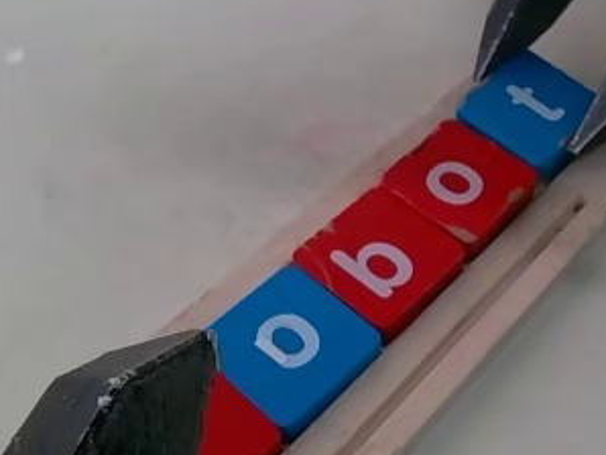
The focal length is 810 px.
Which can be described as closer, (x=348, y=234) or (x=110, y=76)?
(x=348, y=234)

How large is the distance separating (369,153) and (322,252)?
4.2cm

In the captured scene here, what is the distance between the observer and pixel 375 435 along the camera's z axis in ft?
0.561

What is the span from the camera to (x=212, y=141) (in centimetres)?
23.7

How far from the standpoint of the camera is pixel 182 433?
0.298 feet

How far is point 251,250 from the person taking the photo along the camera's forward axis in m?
0.211

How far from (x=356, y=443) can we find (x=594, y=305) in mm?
70

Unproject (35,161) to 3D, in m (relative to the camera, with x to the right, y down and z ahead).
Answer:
(-0.073, -0.018, 0.236)

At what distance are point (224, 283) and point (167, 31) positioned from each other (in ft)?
0.334

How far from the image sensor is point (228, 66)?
0.839ft

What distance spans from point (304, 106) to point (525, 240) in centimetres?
7.9

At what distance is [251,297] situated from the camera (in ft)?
0.630

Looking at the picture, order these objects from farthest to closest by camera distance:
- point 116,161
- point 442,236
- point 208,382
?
point 116,161 → point 442,236 → point 208,382

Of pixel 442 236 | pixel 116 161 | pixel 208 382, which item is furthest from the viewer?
pixel 116 161

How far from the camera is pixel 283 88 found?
0.814 feet

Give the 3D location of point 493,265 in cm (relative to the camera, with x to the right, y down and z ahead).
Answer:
(4.8, 0.9, 19.8)

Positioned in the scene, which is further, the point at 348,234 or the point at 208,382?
the point at 348,234

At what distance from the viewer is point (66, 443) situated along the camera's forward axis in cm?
7.1

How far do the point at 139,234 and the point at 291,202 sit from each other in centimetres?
4.0

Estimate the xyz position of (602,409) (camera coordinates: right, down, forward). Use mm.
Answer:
(68, 41, 174)

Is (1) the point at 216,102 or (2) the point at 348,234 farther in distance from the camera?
(1) the point at 216,102

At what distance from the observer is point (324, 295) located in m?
0.190

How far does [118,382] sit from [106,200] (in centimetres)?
15.3
